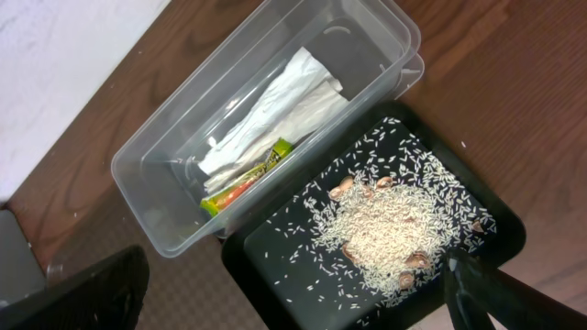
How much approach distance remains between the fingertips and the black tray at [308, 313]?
17.7cm
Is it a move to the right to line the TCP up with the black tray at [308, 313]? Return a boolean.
true
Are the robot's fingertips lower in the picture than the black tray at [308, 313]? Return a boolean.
false
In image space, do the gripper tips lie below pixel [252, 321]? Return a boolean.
false
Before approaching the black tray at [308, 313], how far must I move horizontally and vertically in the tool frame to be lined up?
2.0cm to the right, 23.9cm down
